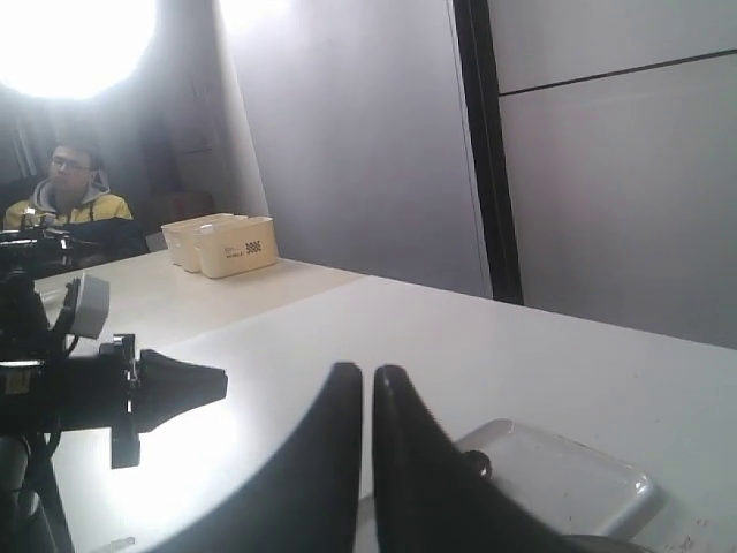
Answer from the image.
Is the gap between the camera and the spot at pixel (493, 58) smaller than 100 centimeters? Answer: no
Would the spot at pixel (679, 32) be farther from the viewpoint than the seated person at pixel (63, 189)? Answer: no
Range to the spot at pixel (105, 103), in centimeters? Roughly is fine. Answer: That's 320 centimeters.
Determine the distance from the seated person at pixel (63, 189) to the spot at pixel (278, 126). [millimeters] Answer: About 1237 millimeters.
